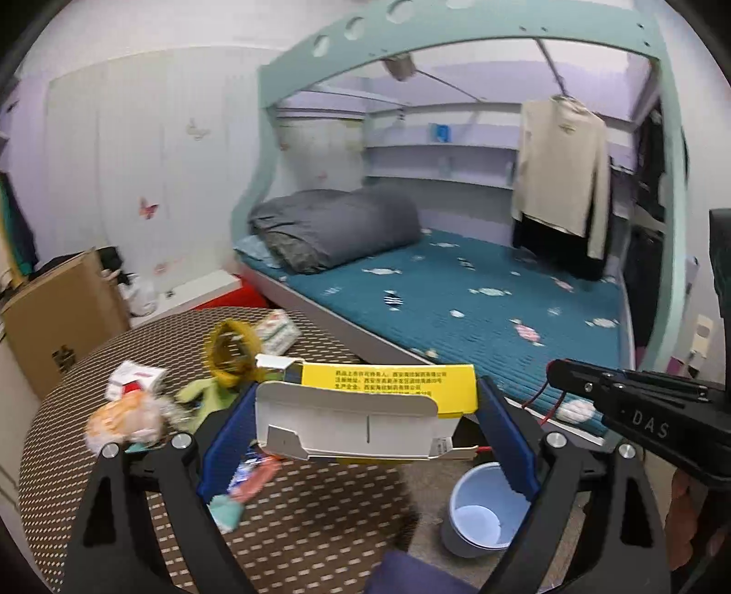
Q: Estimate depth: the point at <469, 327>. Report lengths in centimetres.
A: ~86.4 cm
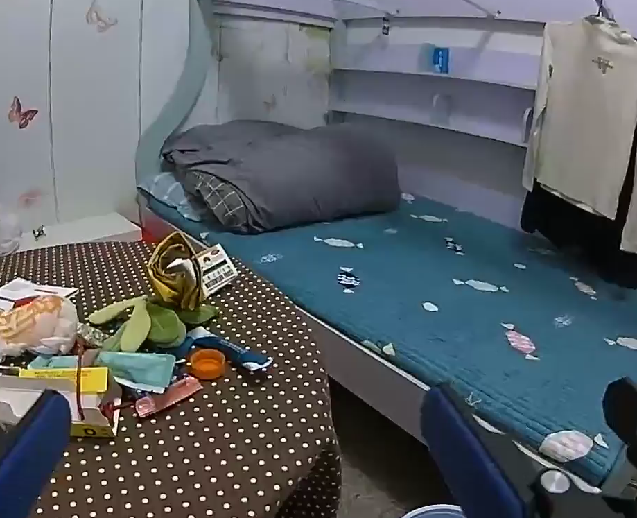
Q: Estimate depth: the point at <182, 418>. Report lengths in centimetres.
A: ~29.7 cm
